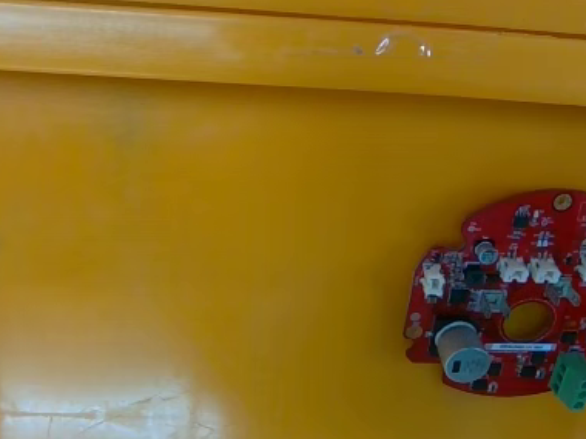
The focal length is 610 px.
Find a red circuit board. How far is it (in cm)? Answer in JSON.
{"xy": [559, 225], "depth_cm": 20.6}
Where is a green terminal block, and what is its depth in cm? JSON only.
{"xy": [571, 379], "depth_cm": 22.4}
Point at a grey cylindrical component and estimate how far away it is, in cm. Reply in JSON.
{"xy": [460, 351], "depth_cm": 20.6}
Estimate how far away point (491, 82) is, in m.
0.137
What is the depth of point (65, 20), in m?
0.127
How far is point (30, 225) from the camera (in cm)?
20.5
